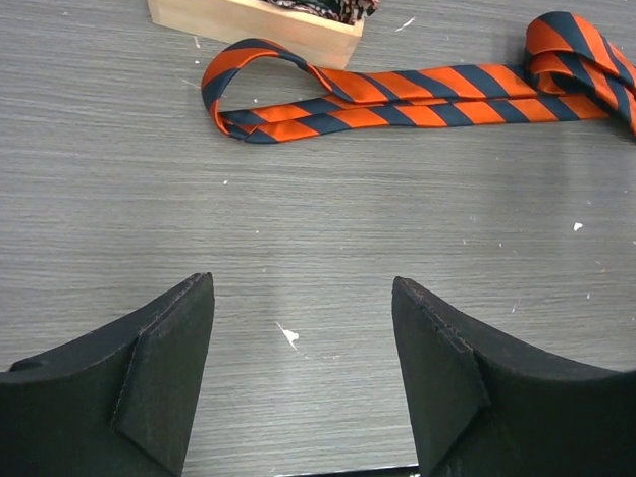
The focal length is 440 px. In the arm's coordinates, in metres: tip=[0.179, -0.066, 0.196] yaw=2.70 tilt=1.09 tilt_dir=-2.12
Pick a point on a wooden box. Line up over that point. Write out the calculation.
Wooden box: at (214, 13)
Where the gripper would land: (253, 308)
Error right in the picture ≈ -0.038 m
Error up in the picture ≈ 0.214 m
Picture right, in the arm's axes = (cos(yaw), sin(yaw)) = (cos(2.70), sin(2.70)) = (-0.904, 0.427)
Picture up, in the arm's axes = (-sin(yaw), cos(yaw)) = (-0.427, -0.904)
Move = error right × picture right + error up × picture up = -0.038 × (-0.904, 0.427) + 0.214 × (-0.427, -0.904) = (-0.057, -0.210) m
Goal = tip + move = (0.179, -0.066) + (-0.057, -0.210) = (0.122, -0.276) m
Distance to move = √((-0.057)² + (-0.210)²) = 0.218 m
Lined up already (within 0.02 m)? 0.218 ≥ 0.02, so no
